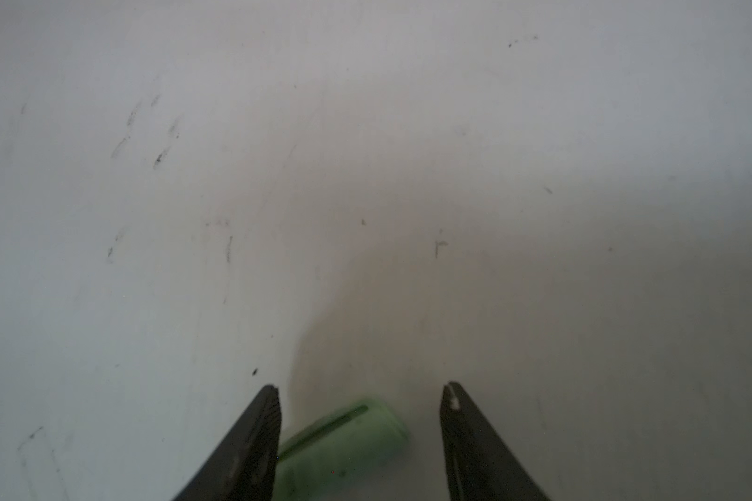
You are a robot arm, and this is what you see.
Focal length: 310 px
> The sage green pen cap seen at (337, 451): offset from the fingertips, in the hand frame?
7 mm left, 13 mm down and 5 mm back.
